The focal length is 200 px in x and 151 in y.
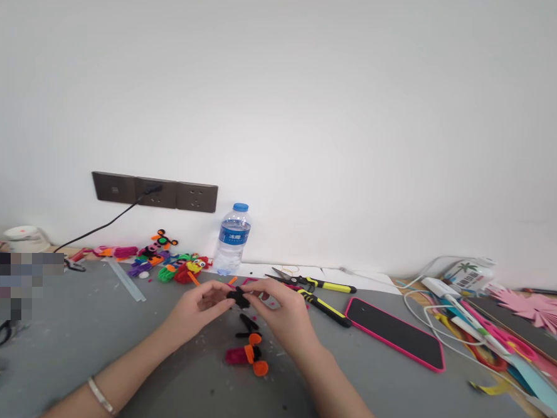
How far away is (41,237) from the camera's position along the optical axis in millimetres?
391

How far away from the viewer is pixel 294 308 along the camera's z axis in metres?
0.274

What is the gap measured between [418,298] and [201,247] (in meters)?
0.547

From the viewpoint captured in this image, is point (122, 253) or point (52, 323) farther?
point (122, 253)

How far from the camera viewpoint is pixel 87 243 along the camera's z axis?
0.442 meters

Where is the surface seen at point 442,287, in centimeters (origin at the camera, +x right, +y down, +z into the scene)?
(39.5, 25.7, 57.2)

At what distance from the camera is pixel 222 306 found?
29.0 cm

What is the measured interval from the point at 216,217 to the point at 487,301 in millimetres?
713

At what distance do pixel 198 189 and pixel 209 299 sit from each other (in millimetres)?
270

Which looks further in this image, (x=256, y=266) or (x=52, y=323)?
(x=256, y=266)

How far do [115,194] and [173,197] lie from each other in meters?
0.123

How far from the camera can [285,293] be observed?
28.4 cm

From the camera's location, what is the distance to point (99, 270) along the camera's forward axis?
379mm

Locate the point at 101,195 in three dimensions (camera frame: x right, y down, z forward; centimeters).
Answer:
(-37.7, -3.8, 35.6)

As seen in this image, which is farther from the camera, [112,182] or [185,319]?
[112,182]

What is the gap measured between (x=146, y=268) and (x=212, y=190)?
27.1 centimetres

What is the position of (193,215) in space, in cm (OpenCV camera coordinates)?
(-19.7, 1.9, 42.1)

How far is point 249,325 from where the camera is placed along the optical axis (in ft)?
1.131

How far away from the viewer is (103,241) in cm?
44.8

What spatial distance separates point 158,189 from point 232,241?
210mm

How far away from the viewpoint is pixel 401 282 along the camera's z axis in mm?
588
